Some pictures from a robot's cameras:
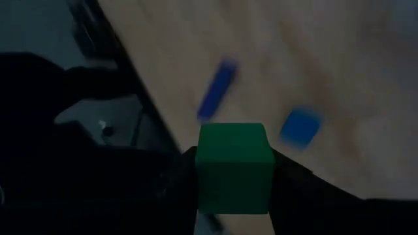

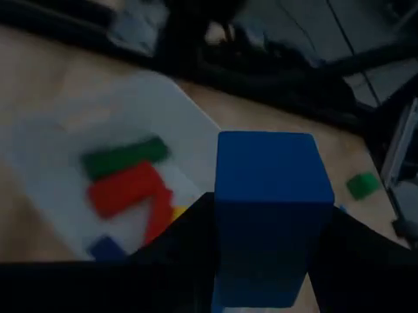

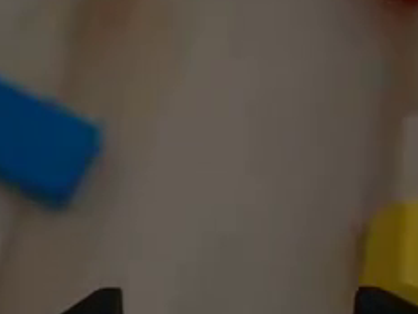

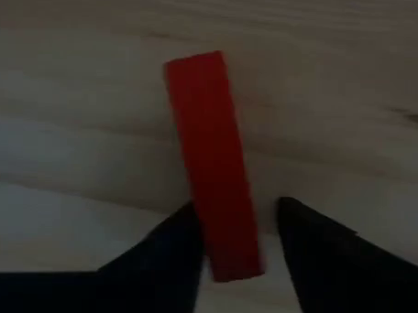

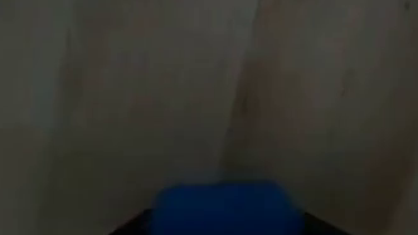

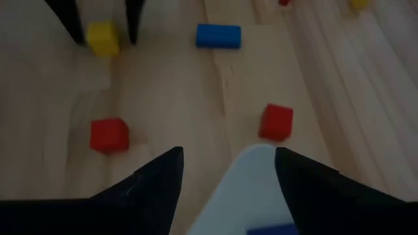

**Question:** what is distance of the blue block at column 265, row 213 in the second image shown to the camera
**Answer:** Maybe 7.3 cm.

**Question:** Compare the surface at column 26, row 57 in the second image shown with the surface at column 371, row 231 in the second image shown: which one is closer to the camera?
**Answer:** The surface at column 371, row 231 in the second image shown is in front.

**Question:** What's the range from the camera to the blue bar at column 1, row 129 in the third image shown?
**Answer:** 19.3 cm, roughly.

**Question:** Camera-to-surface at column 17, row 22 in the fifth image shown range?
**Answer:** Its depth is about 10.3 cm.

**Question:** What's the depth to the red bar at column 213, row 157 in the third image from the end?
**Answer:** Maybe 7.4 cm.

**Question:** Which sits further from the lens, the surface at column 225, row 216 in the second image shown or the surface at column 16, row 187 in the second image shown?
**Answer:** Farther: the surface at column 16, row 187 in the second image shown

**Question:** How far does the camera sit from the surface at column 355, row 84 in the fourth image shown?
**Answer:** Depth: 9.2 cm.

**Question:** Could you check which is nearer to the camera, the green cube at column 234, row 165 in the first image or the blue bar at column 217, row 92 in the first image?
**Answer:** The green cube is closer.

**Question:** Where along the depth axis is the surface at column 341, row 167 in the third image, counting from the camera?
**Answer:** The depth is 23.4 cm.

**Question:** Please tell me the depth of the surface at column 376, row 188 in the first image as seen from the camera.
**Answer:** Its depth is about 21.2 cm.

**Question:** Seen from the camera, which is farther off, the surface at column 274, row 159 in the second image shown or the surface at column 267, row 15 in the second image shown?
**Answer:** That would be the surface at column 267, row 15 in the second image shown.

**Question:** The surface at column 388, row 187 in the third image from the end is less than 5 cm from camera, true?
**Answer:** no

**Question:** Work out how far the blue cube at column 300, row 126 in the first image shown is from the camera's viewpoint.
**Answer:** Around 20.1 cm.

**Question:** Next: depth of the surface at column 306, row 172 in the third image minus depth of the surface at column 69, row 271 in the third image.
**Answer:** 3.5 cm more distance.

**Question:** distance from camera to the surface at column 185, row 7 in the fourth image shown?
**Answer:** Its depth is about 9.1 cm.

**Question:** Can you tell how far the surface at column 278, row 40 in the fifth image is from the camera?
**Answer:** About 10.3 cm from the camera.

